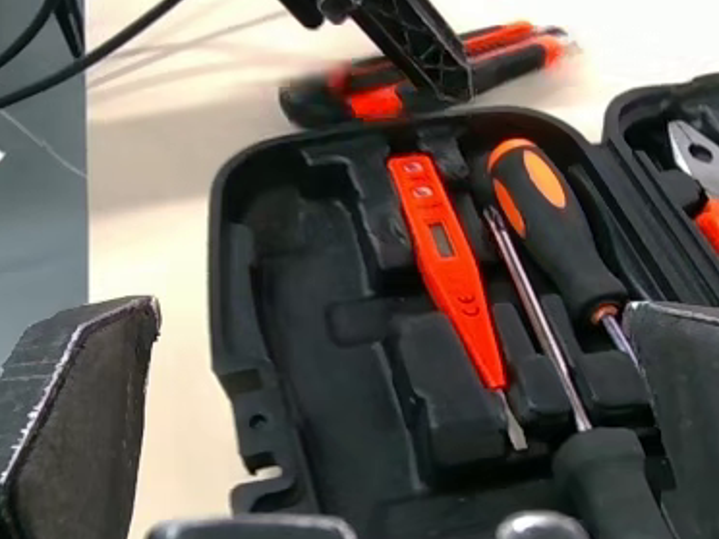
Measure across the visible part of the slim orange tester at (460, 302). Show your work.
Actual span ≈ 1.6 cm
Edges: (440, 309), (486, 295)
Apparent span = √((486 - 440)² + (309 - 295)²) = 48 px
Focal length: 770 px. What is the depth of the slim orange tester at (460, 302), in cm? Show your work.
Distance from the camera = focal length × actual span / apparent span = 770 × 1.6 / 48 = 25.7 cm
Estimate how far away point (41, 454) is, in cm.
6.3
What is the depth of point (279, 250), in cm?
27.8
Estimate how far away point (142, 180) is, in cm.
31.7
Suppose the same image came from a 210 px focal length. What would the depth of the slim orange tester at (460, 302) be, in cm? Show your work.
Distance from the camera = focal length × actual span / apparent span = 210 × 1.6 / 48 = 7.0 cm
